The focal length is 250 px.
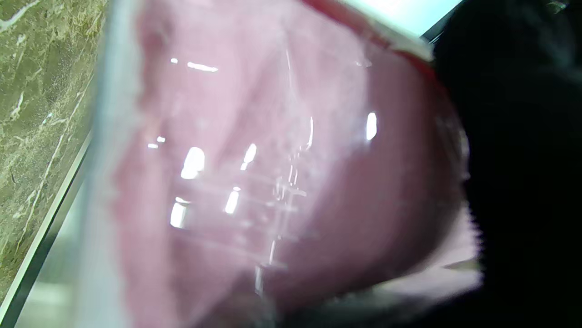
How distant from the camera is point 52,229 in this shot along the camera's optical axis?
44.8cm

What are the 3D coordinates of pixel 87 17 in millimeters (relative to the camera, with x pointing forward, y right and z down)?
(335, -268, -199)

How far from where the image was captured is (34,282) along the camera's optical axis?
43.5 centimetres

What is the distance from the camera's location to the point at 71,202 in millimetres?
497

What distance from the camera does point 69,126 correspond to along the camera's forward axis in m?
0.389

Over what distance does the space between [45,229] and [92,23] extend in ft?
1.154

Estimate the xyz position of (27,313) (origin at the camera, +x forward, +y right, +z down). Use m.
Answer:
(0.422, -0.445, 0.264)

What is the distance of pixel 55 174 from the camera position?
15.63 inches

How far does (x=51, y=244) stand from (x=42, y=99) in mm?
310

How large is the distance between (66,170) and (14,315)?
0.256 meters

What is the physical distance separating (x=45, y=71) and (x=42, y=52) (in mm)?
25

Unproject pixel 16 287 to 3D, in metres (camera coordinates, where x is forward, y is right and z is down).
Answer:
(0.391, -0.431, 0.202)

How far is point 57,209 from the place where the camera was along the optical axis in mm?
448

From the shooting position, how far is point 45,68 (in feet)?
0.957

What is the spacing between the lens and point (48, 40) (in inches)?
10.99

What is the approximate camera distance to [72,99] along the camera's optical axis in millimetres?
370
